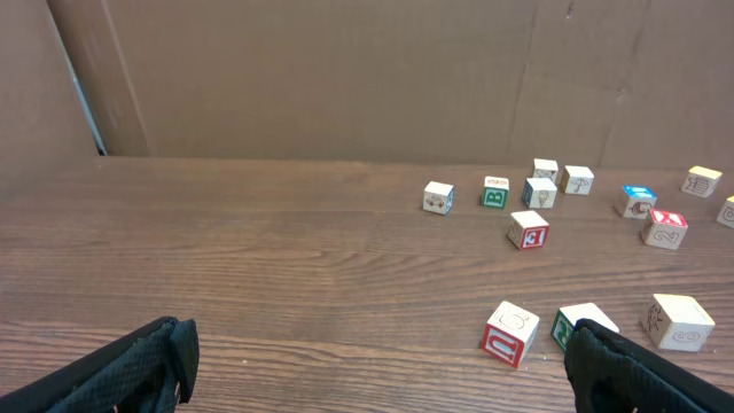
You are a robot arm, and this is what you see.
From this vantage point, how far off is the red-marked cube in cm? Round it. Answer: Depth: 27cm.
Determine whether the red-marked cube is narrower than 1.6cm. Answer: Nope
